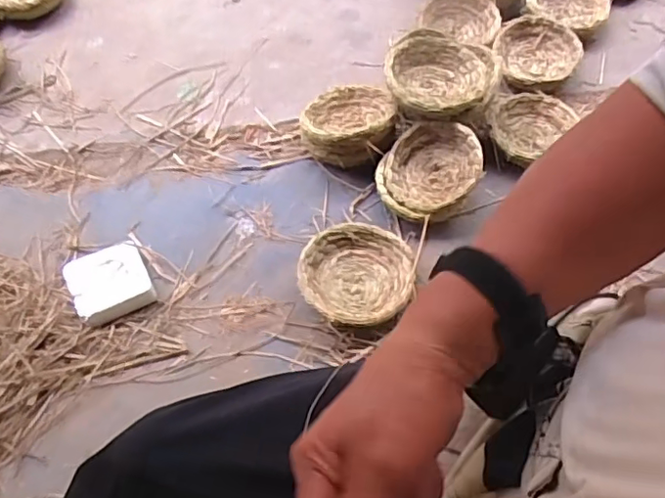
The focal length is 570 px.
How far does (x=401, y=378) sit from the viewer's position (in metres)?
0.30

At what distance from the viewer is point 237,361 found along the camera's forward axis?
0.93m

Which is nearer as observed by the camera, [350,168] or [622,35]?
[350,168]

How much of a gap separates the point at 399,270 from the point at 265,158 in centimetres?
40.5

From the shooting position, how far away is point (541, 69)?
1.27m

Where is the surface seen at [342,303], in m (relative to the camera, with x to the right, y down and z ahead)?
(0.017, 0.092, 0.956)

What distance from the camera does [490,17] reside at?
1.31 m

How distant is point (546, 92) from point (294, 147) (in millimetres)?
546

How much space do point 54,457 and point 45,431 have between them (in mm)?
45

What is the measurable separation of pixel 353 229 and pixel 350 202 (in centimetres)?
11.0

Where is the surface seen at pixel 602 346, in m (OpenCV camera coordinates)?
(0.174, 0.063, 0.359)

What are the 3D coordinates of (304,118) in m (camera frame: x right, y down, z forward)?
(-0.053, -0.249, 1.116)

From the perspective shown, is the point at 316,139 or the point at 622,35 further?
the point at 622,35

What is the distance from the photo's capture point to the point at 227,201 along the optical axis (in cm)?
113.7

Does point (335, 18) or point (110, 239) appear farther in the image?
point (335, 18)

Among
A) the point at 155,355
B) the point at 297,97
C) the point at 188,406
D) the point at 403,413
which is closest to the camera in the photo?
the point at 403,413

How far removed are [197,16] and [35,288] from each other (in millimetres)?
809

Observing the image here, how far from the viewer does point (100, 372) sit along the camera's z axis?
0.94 meters

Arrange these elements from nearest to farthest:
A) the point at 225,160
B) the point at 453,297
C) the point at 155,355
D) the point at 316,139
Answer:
the point at 453,297 < the point at 155,355 < the point at 316,139 < the point at 225,160

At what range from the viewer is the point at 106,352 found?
37.70 inches

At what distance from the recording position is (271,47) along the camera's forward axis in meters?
1.38

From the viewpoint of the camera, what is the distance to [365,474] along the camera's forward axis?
273 millimetres

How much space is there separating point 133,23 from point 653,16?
4.029 ft
